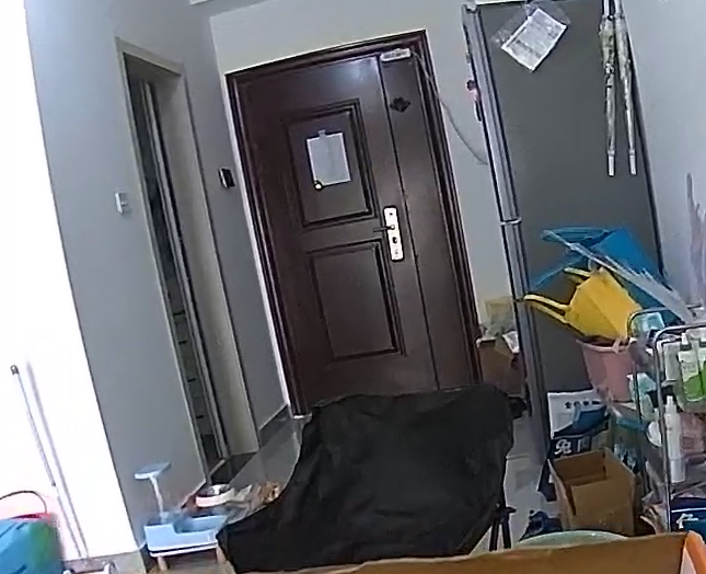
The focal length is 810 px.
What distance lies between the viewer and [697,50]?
1936 mm

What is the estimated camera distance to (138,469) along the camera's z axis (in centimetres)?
290.1

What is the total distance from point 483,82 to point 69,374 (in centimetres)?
176.4

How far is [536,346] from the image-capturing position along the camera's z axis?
292.8 cm

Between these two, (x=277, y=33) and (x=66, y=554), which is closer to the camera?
(x=66, y=554)

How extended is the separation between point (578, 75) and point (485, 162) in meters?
1.761

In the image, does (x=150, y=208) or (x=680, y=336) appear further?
(x=150, y=208)

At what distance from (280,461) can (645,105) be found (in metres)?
2.307

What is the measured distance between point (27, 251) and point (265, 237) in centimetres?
223.0

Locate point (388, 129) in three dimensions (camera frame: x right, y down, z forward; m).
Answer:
(0.189, -0.918, 4.669)

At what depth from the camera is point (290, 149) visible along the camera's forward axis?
475.8cm

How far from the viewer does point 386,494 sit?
1649 mm

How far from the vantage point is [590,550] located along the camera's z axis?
391 millimetres

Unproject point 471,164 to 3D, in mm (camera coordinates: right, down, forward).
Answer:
(652, -711, 4598)

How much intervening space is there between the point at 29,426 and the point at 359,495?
1.559 m

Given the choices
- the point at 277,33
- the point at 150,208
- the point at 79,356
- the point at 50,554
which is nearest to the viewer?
the point at 50,554

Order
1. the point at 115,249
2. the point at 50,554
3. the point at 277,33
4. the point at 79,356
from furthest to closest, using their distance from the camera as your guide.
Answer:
the point at 277,33 → the point at 115,249 → the point at 79,356 → the point at 50,554

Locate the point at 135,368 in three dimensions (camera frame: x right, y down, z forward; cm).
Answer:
(-83.9, 28.8, 307.5)

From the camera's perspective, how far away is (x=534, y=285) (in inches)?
108.90

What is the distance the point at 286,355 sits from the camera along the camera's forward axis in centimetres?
484.4

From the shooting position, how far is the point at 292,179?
477.2 cm

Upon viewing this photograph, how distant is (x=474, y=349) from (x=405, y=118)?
1.392 meters
